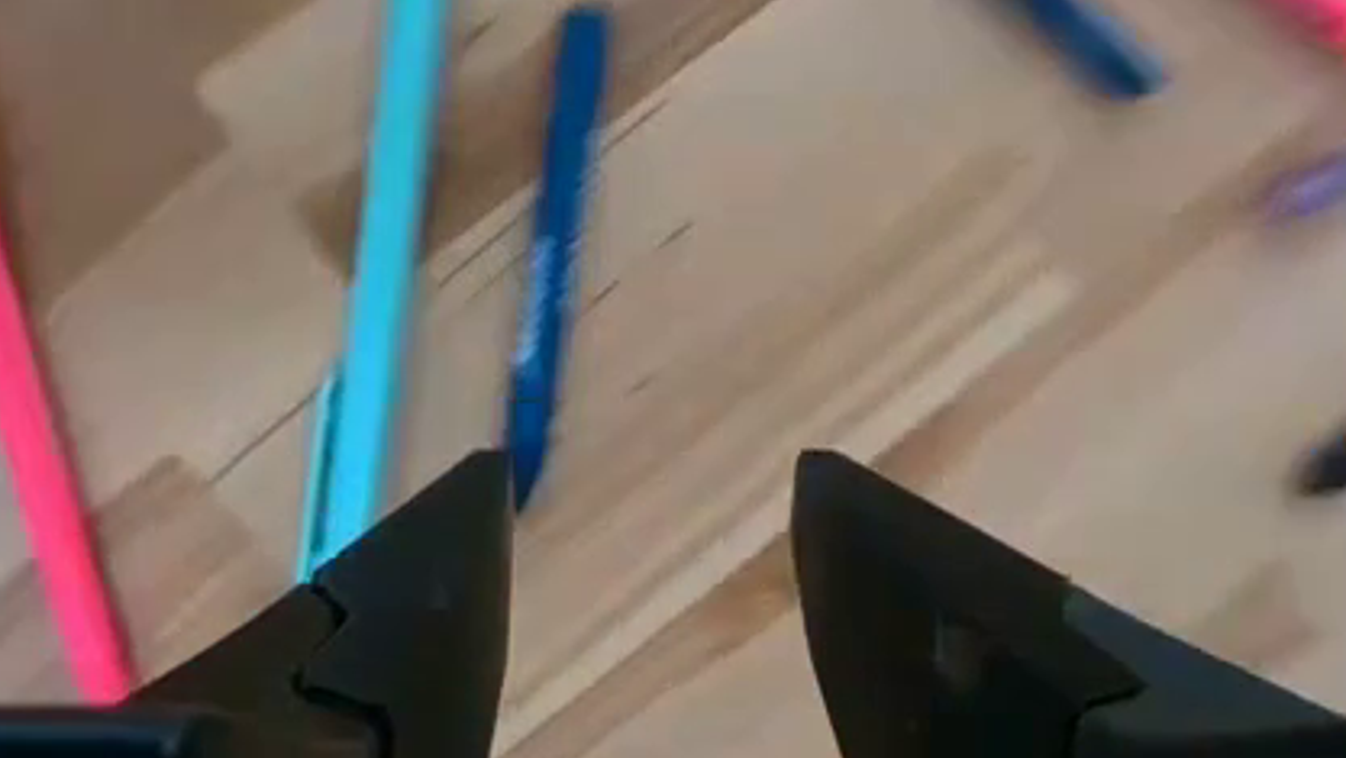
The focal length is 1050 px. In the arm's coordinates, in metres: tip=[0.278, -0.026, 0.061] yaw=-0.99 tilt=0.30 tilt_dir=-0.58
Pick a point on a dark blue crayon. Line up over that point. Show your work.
Dark blue crayon: at (553, 246)
Spot straight below the gripper: (517, 340)
Error right in the picture ≈ 0.006 m
Error up in the picture ≈ 0.016 m
Picture right, in the arm's axes = (cos(yaw), sin(yaw)) = (cos(-0.99), sin(-0.99)) = (0.549, -0.836)
Picture up, in the arm's axes = (-sin(yaw), cos(yaw)) = (0.836, 0.549)
Move = error right · picture right + error up · picture up = 0.006 · (0.549, -0.836) + 0.016 · (0.836, 0.549) = (0.017, 0.004) m
Target = tip + move = (0.278, -0.026) + (0.017, 0.004) = (0.295, -0.022) m
Distance to move = √(0.017² + 0.004²) = 0.017 m
Lined up before the move (within 0.02 m)? 0.017 < 0.02, so yes
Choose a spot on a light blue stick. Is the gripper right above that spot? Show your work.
Light blue stick: at (382, 217)
Spot straight below the gripper: (517, 340)
Error right in the picture ≈ -0.022 m
Error up in the picture ≈ 0.021 m
Picture right, in the arm's axes = (cos(yaw), sin(yaw)) = (cos(-0.99), sin(-0.99)) = (0.549, -0.836)
Picture up, in the arm's axes = (-sin(yaw), cos(yaw)) = (0.836, 0.549)
Move = error right · picture right + error up · picture up = -0.022 · (0.549, -0.836) + 0.021 · (0.836, 0.549) = (0.005, 0.030) m
Target = tip + move = (0.278, -0.026) + (0.005, 0.030) = (0.283, 0.004) m
Distance to move = √(0.005² + 0.030²) = 0.030 m
Lined up (within 0.02 m)? 0.030 ≥ 0.02, so no
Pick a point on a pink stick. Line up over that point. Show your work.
Pink stick: at (11, 346)
Spot straight below the gripper: (517, 340)
Error right in the picture ≈ -0.078 m
Error up in the picture ≈ 0.006 m
Picture right, in the arm's axes = (cos(yaw), sin(yaw)) = (cos(-0.99), sin(-0.99)) = (0.549, -0.836)
Picture up, in the arm's axes = (-sin(yaw), cos(yaw)) = (0.836, 0.549)
Move = error right · picture right + error up · picture up = -0.078 · (0.549, -0.836) + 0.006 · (0.836, 0.549) = (-0.038, 0.069) m
Target = tip + move = (0.278, -0.026) + (-0.038, 0.069) = (0.240, 0.043) m
Distance to move = √((-0.038)² + 0.069²) = 0.079 m
Lined up before the move (within 0.02 m)? 0.079 ≥ 0.02, so no
